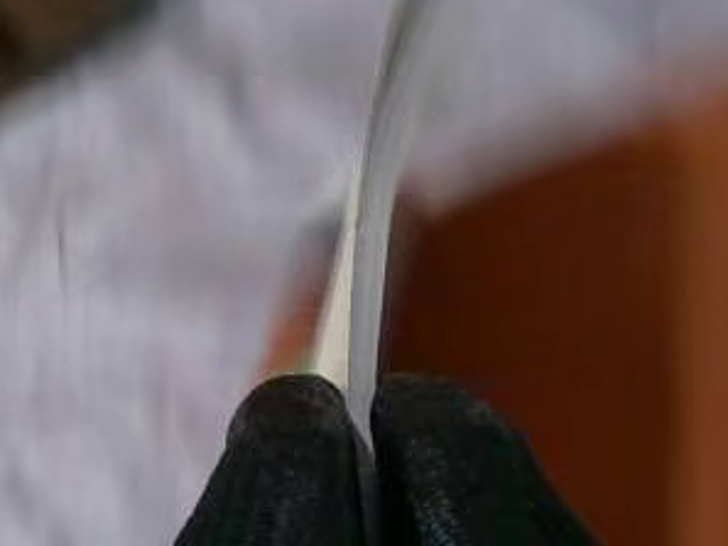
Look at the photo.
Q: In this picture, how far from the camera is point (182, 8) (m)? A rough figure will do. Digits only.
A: 0.88
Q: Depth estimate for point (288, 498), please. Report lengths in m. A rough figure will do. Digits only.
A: 0.07
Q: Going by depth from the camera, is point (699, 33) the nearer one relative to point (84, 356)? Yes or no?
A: Yes.
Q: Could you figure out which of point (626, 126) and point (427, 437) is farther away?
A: point (626, 126)
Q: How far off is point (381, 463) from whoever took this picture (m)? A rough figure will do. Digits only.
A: 0.08
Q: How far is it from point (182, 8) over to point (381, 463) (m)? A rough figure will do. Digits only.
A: 0.86
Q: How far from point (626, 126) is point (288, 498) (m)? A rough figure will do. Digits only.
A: 0.30
